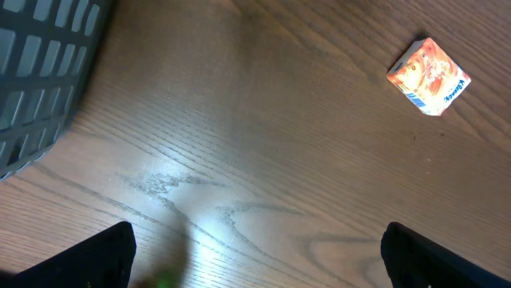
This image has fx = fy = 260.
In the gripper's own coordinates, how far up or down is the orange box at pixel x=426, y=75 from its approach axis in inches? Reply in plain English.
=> Should be 0.7 inches up.
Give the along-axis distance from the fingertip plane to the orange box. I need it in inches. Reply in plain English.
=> Approximately 8.4 inches.
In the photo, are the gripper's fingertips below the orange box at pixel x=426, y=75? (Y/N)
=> Y.
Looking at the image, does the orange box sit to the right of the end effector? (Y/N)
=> Y
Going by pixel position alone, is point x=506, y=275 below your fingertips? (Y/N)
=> Y.
